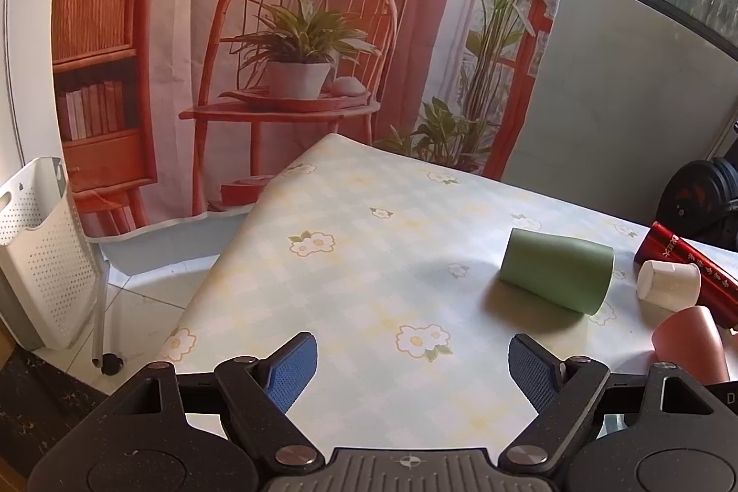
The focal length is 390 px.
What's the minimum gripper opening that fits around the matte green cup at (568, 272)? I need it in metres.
Around 0.06 metres.
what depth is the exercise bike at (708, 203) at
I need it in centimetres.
Around 111 centimetres.
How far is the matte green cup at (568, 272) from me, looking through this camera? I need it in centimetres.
Around 34 centimetres.
